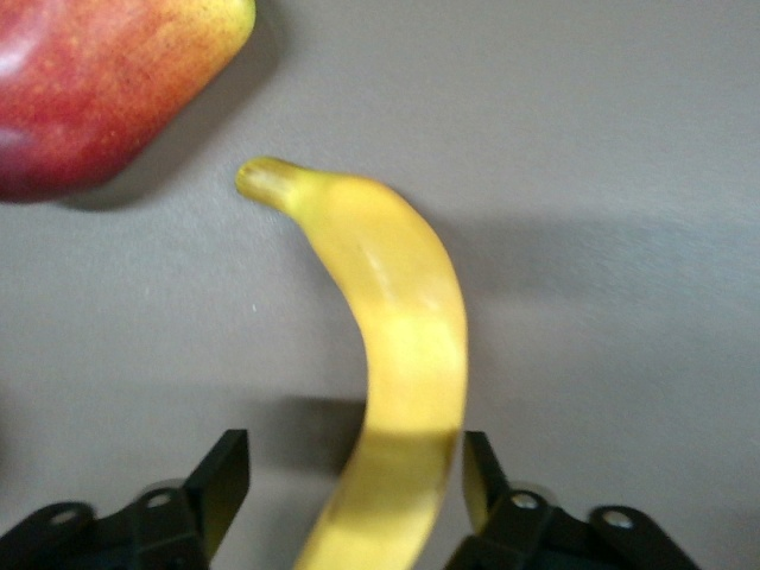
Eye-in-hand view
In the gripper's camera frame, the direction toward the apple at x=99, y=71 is up.
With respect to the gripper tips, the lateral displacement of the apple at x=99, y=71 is 7.0cm left.
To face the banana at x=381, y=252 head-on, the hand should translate 1.0cm right and 7.6cm up.
